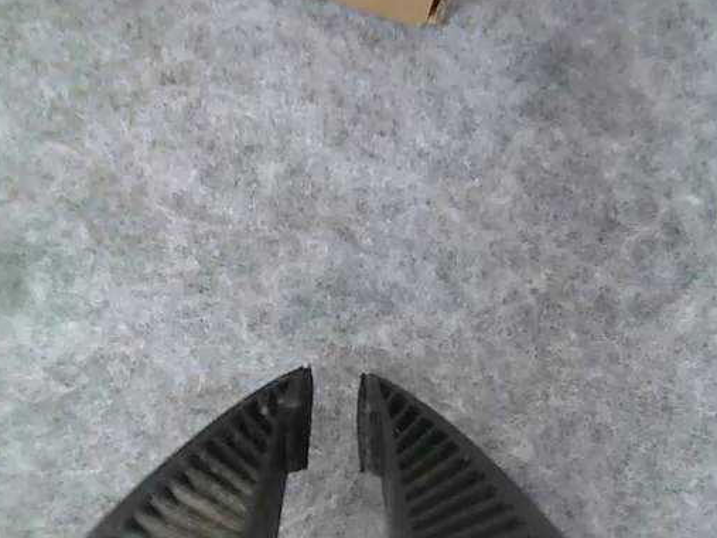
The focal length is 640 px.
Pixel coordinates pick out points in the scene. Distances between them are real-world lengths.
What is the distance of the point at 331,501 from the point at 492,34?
11.1 centimetres

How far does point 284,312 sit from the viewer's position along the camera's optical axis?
0.14 meters

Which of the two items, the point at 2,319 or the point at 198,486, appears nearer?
the point at 198,486

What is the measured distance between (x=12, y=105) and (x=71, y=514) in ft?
0.29

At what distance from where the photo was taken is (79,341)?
5.35 inches

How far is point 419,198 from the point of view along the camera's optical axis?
0.471 feet

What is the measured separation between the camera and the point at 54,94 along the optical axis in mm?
142

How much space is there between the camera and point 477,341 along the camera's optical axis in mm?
140

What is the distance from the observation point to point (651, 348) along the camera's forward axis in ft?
0.47

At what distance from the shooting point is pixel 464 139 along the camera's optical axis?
14.6 centimetres

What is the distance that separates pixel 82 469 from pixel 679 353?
132mm

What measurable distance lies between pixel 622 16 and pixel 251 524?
0.452 feet

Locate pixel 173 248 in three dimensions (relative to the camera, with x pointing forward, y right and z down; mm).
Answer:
(139, -40, -4)

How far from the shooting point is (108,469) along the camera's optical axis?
5.25 inches

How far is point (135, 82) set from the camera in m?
0.14

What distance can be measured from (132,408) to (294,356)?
1.39 inches

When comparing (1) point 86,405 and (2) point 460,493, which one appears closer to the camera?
(2) point 460,493

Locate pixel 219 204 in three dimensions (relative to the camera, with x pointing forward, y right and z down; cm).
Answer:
(14.1, -3.0, -1.4)

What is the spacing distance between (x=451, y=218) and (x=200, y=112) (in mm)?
60

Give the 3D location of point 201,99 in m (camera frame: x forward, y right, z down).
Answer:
(0.144, -0.035, -0.037)
